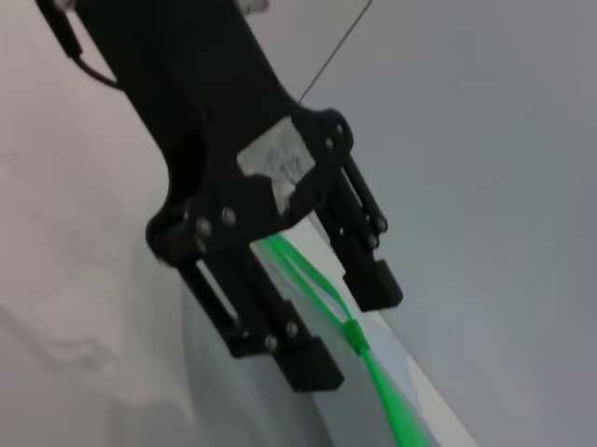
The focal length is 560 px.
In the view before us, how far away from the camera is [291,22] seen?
62.7cm

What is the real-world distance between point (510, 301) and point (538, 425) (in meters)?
0.096

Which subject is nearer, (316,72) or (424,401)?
(424,401)

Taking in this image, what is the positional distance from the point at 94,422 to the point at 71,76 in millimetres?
336

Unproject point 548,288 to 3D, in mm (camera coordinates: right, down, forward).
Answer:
(188, 49, 439)

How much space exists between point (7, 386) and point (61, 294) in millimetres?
65

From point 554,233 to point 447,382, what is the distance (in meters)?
0.156

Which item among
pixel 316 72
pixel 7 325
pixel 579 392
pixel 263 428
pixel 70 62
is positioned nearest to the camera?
pixel 7 325

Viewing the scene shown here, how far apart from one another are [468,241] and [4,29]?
431mm

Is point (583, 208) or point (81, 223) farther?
point (583, 208)

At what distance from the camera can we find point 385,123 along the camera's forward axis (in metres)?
0.543

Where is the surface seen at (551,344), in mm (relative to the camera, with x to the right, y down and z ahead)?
(189, 91, 436)

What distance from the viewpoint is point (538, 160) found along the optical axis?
448 mm

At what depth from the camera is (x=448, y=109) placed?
0.501 metres

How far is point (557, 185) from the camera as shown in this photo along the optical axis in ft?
1.439

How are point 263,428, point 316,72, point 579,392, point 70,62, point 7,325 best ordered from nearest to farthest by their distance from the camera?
1. point 7,325
2. point 263,428
3. point 579,392
4. point 70,62
5. point 316,72

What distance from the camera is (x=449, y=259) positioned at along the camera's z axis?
1.621ft

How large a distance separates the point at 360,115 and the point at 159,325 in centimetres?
31.6

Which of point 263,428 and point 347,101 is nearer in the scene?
point 263,428

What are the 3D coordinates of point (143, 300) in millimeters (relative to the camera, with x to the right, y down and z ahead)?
(-98, 46, 343)

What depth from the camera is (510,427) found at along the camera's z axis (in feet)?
1.487

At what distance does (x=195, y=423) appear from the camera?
0.981ft

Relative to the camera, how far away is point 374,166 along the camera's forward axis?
1.803 feet
